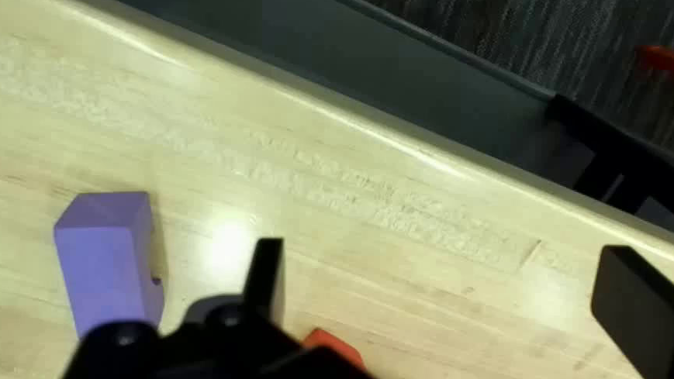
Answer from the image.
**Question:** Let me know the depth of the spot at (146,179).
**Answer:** 30.4 centimetres.

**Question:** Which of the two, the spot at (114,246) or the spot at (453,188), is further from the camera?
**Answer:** the spot at (453,188)

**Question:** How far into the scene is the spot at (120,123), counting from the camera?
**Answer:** 28.9 centimetres or so.

